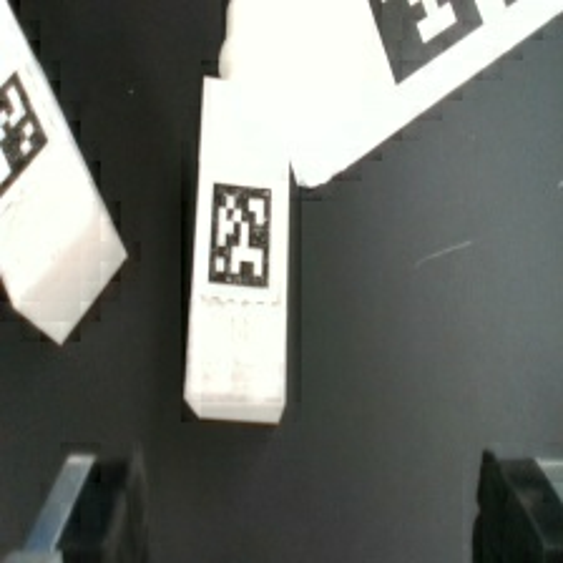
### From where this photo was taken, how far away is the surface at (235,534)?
It's about 142 mm away.

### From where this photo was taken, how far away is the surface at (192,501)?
It's about 143 mm away.

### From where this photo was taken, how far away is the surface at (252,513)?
It's about 144 mm away.

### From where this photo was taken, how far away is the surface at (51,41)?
It's about 171 mm away.

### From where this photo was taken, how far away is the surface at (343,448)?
It's about 150 mm away.

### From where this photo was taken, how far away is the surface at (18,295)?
It's about 121 mm away.

